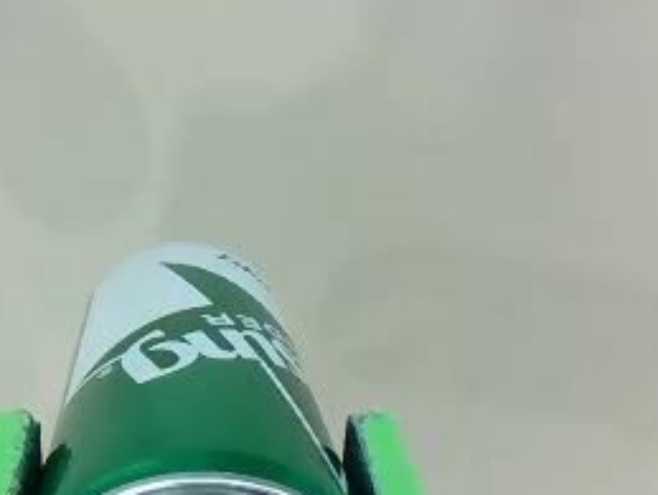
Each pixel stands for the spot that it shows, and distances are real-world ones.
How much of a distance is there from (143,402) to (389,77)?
0.20 metres

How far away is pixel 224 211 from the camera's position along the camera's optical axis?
0.960 feet

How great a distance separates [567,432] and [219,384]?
0.23 m

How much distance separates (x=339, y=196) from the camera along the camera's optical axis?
0.988ft

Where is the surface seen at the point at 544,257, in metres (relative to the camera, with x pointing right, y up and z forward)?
(0.077, -0.004, 0.321)

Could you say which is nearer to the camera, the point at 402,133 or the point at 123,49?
the point at 123,49

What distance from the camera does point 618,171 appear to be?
324 mm

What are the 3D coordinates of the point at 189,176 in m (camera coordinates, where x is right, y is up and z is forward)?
(-0.044, 0.023, 0.289)

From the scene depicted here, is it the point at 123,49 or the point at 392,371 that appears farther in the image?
the point at 392,371

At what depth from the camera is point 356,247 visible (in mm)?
304

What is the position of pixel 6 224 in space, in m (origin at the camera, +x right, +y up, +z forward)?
(-0.101, 0.007, 0.278)

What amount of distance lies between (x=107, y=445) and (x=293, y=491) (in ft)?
0.09

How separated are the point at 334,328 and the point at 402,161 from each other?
2.36 inches

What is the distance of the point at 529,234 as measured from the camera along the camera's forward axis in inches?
12.53

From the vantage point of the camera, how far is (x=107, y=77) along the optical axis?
0.28 meters

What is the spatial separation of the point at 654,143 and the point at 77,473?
10.68 inches

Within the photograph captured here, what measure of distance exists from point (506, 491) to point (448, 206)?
0.11 metres

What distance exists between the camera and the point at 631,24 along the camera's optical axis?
32.1 cm

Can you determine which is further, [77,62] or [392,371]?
[392,371]

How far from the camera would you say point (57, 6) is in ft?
0.90

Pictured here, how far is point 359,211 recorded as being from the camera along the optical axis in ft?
0.99
